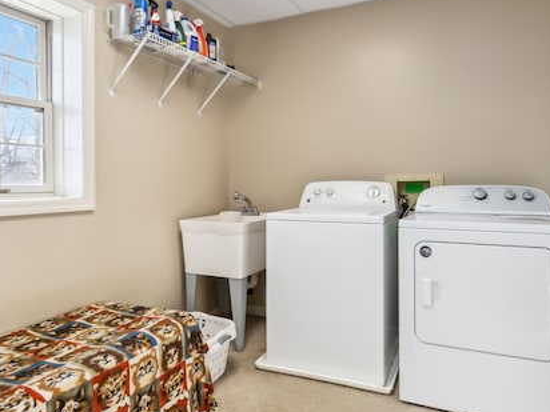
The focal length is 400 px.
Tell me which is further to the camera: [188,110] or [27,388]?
[188,110]

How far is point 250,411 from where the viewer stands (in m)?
1.89

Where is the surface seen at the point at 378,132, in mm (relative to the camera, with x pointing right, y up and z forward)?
(739, 524, 2801)

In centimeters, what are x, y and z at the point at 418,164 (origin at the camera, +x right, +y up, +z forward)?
(98, 28, 268)

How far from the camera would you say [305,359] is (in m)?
2.23

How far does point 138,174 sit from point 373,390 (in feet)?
5.90

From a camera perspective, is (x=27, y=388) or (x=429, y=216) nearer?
(x=27, y=388)

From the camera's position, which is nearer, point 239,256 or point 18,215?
point 18,215

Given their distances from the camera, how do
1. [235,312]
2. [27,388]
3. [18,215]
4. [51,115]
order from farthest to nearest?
[235,312], [51,115], [18,215], [27,388]

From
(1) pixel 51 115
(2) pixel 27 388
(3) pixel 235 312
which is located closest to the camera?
(2) pixel 27 388

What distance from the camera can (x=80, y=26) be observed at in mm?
2090

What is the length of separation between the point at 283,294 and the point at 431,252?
855mm

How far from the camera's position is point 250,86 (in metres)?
3.23

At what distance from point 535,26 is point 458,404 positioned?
2.21 m

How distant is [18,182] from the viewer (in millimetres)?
2015

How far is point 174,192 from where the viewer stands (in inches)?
107

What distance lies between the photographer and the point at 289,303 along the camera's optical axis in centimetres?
226

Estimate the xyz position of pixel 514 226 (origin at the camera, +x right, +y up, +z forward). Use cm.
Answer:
(103, -9, 168)

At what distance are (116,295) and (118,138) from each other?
898 mm

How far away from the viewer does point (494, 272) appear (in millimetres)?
1728

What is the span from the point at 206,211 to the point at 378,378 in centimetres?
169

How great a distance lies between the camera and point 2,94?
6.27 ft

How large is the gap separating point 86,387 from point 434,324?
57.7 inches
